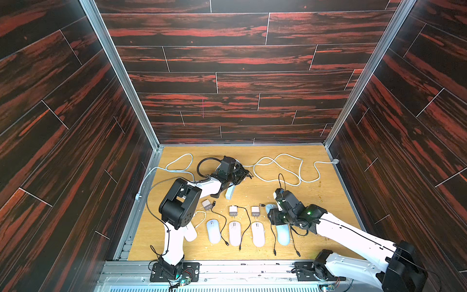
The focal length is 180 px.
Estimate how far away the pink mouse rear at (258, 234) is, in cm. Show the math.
Physical span ~ 11.7 cm
Edges: (256, 221), (260, 247)
Apparent span = sqrt((260 - 256)**2 + (247 - 221)**2) = 26 px
Distance = focal length * physical span / apparent span = 180 * 11.7 / 26 = 81.0 cm
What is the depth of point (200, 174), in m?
0.868
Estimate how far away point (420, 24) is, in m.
0.638
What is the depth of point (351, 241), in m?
0.480
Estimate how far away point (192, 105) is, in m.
1.011
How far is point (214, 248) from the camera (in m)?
0.819
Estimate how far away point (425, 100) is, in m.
0.612
